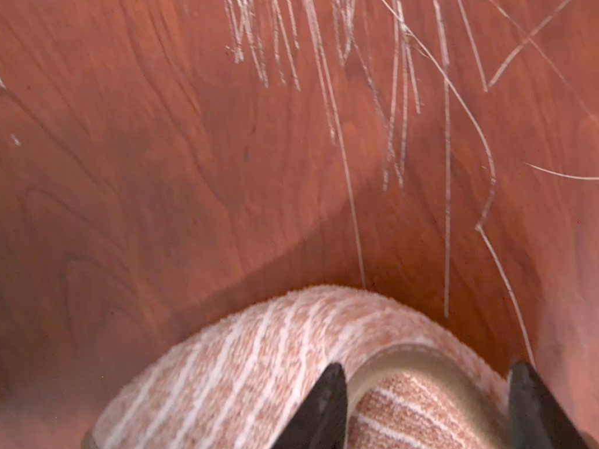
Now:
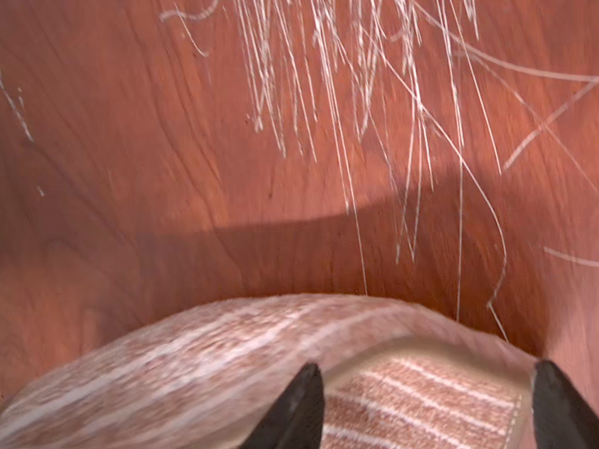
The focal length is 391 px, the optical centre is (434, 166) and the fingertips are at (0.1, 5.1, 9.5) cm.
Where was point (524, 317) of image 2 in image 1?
[513, 237]
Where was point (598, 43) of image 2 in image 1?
out of view
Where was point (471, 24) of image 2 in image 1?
out of view
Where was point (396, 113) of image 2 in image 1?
[379, 35]
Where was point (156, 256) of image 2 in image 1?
[140, 200]
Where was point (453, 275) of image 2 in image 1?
[442, 199]
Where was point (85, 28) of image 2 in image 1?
out of view
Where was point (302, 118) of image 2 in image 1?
[283, 45]
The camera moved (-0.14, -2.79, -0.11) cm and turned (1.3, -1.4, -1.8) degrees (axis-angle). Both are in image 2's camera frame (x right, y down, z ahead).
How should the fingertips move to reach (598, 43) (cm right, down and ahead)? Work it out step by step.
Same point in image 1: out of view, so can't triangulate
Depth ≈ 15.3 cm
Right of the camera ≈ 6.4 cm
Down from the camera ≈ -4.5 cm
Offset = (right, down, depth) − fingertips = (6.4, -4.5, 15.3) − (0.1, 5.1, 9.5) = (6.3, -9.6, 5.8) cm
If I closed now, would that point be between the fingertips? no
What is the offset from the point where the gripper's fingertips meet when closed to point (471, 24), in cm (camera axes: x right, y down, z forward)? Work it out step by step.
Same point in image 1: out of view, so can't triangulate
Depth ≈ 16.1 cm
Right of the camera ≈ 1.5 cm
Down from the camera ≈ -5.5 cm
Offset = (right, down, depth) − fingertips = (1.5, -5.5, 16.1) − (0.1, 5.1, 9.5) = (1.4, -10.6, 6.6) cm
If I closed now, would that point be between the fingertips? no
